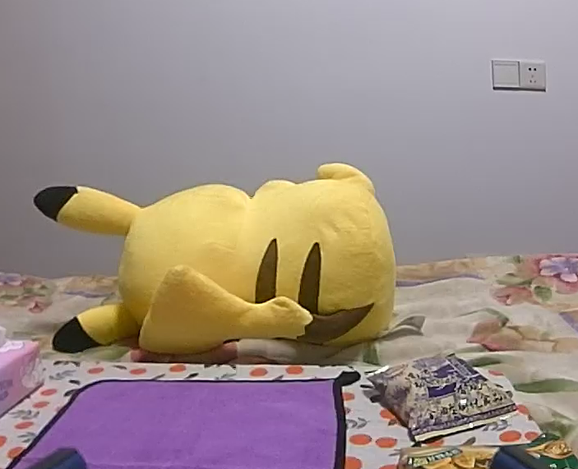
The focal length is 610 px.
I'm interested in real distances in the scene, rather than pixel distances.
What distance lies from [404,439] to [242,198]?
45.1cm

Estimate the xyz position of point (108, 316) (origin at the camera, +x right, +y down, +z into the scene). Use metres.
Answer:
(-0.272, 0.120, 0.885)

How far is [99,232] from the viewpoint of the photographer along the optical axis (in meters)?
0.860

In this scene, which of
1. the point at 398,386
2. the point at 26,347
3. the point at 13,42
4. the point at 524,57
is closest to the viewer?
the point at 398,386

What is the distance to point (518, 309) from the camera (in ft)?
3.038

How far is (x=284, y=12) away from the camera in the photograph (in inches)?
71.01

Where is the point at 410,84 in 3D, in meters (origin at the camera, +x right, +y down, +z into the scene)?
(0.368, -0.465, 1.802)

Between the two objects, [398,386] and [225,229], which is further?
[225,229]

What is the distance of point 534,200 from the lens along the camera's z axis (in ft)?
5.943

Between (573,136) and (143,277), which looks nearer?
(143,277)

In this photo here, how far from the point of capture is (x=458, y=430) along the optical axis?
536mm

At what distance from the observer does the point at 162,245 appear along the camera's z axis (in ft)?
2.657

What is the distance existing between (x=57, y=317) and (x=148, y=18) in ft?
3.917

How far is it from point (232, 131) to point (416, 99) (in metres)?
0.575

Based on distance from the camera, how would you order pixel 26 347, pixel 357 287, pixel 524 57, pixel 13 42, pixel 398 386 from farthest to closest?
pixel 13 42 > pixel 524 57 > pixel 357 287 > pixel 26 347 > pixel 398 386

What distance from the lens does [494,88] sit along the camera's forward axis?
1.771 metres

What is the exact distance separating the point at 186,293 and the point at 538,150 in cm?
143.0

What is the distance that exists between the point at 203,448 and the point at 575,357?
495 millimetres

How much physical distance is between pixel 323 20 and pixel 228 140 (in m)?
0.481

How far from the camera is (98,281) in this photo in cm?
119.9

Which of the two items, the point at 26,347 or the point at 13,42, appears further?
the point at 13,42

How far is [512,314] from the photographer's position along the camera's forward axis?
90.1 centimetres

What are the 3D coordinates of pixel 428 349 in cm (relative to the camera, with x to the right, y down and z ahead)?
(18.7, 15.1, 78.9)
